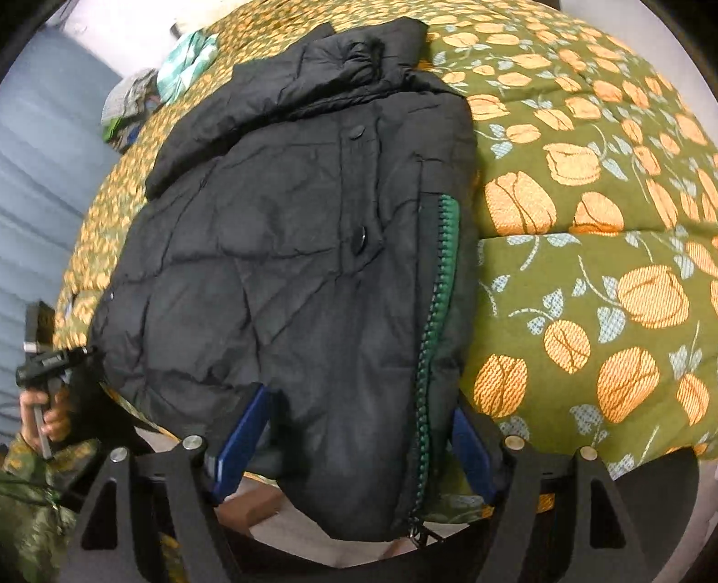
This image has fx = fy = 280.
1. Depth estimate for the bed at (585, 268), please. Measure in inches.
4.8 inches
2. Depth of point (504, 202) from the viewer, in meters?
0.160 meters
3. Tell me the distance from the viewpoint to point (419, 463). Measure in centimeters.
8.4 centimeters
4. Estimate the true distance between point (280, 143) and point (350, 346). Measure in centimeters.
19.4 centimeters
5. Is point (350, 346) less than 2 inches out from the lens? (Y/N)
N
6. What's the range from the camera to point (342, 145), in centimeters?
18.6 centimeters
